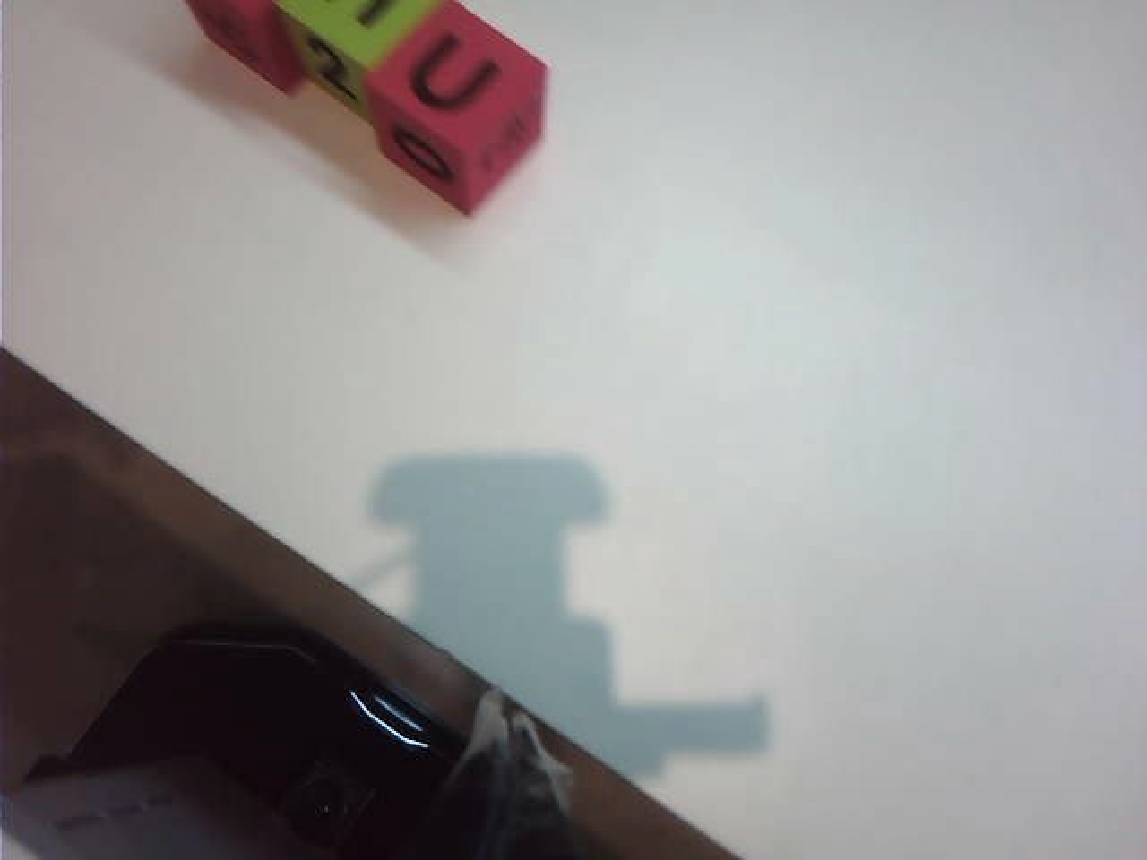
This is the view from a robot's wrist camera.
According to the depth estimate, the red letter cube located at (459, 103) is 30.9 cm from the camera.
